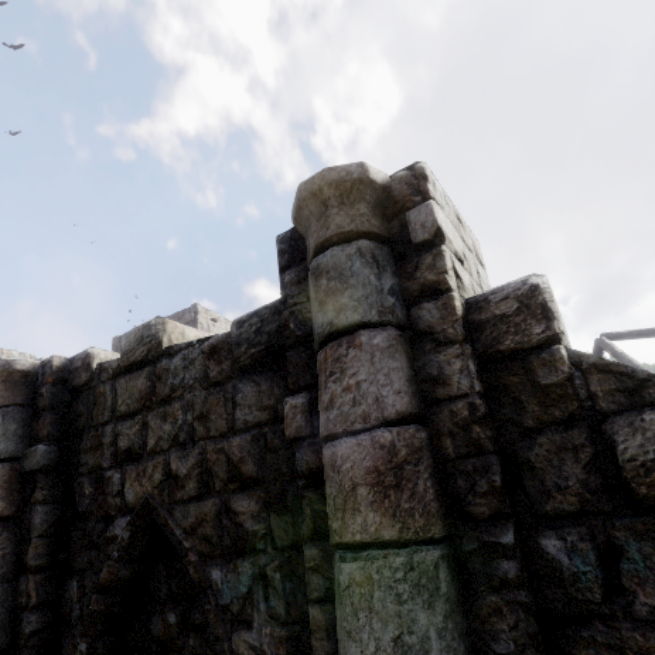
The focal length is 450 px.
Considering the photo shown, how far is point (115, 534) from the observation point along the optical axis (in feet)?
13.8

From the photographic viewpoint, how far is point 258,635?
9.96 feet

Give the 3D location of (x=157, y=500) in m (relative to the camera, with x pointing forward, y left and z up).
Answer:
(4.00, 1.53, -1.56)

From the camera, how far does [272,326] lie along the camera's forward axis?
369cm

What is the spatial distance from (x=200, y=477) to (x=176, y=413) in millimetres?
700

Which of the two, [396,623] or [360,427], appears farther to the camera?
[360,427]

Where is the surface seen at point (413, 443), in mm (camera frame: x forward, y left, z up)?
(2407, -470, -633)

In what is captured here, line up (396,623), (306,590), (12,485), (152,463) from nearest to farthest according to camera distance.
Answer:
1. (396,623)
2. (306,590)
3. (152,463)
4. (12,485)

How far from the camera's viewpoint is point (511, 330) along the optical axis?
8.71ft

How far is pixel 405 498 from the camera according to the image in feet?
7.43

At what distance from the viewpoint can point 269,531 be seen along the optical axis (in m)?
3.24

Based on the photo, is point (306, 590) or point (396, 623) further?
point (306, 590)

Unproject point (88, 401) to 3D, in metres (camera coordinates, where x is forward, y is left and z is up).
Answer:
(5.09, 2.68, -0.84)

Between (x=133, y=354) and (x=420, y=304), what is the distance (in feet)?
10.7

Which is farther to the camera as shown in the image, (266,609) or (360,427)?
(266,609)

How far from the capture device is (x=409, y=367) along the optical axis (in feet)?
8.81

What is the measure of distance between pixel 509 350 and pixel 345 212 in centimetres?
137

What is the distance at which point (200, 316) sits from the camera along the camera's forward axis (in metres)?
22.0

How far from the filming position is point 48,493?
15.6ft

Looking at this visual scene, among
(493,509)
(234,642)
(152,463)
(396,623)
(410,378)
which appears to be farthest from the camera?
(152,463)

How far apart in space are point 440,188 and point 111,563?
4.34m

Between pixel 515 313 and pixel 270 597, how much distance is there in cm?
254

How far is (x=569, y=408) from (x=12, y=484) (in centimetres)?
544
